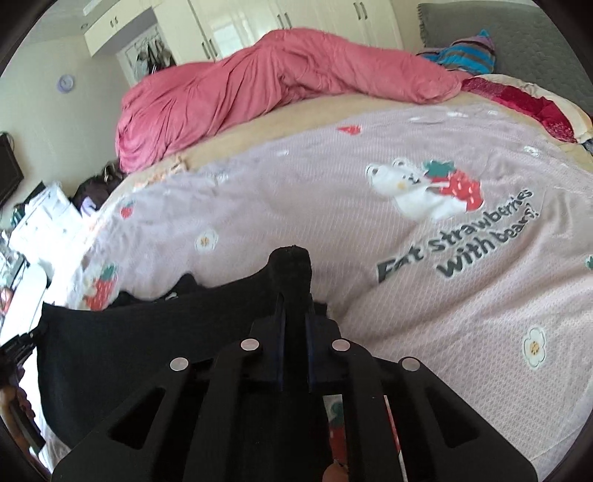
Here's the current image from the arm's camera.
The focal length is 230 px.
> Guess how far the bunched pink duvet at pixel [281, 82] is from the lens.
That's 800 mm.
